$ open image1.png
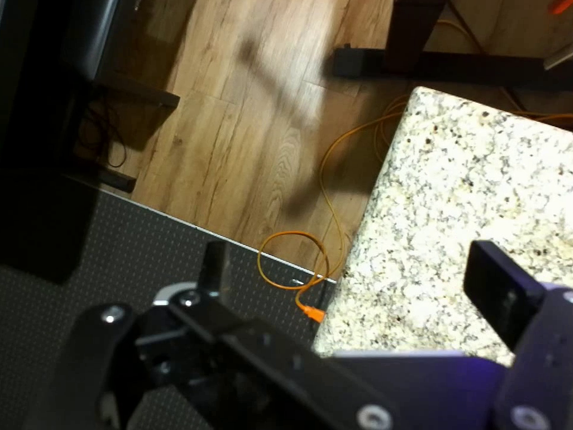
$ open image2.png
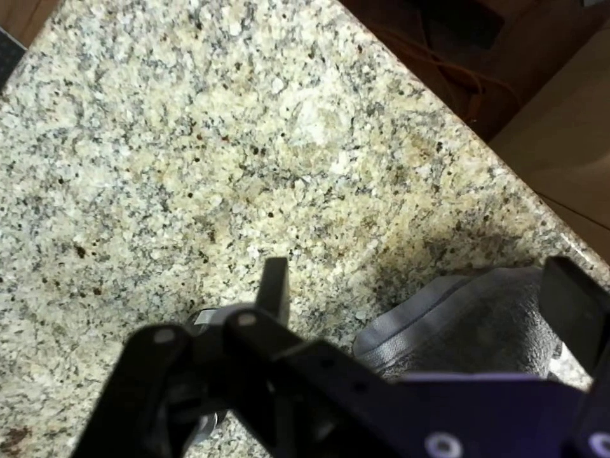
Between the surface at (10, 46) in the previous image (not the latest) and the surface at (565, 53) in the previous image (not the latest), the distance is 3 feet.
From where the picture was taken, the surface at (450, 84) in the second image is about 4 feet away.
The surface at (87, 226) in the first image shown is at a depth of 5 feet.
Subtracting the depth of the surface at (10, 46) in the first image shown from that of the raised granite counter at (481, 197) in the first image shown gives -1 foot.
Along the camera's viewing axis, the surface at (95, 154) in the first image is 5 feet out.
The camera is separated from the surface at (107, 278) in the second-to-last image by 5 feet.
